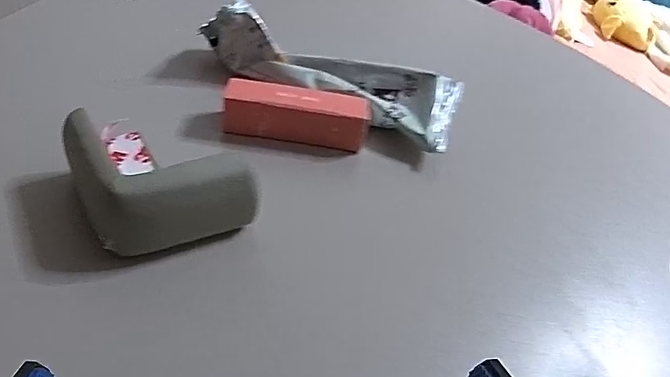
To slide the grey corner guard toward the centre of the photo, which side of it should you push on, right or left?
Left
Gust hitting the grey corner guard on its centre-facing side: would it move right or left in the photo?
Left
